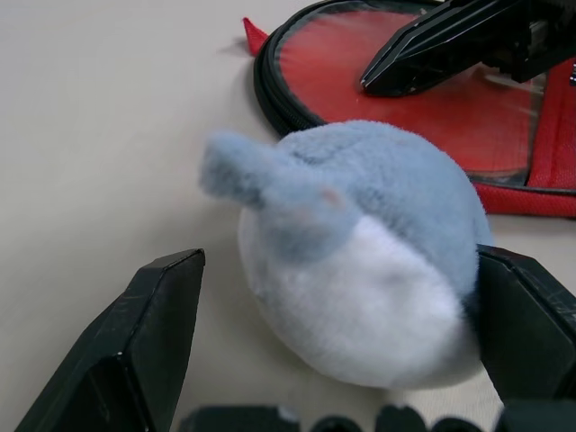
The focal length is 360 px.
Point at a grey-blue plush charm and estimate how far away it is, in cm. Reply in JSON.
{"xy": [360, 253], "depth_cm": 7.4}
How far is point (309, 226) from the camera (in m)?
0.07
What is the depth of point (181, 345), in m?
0.08
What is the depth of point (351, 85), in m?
0.18
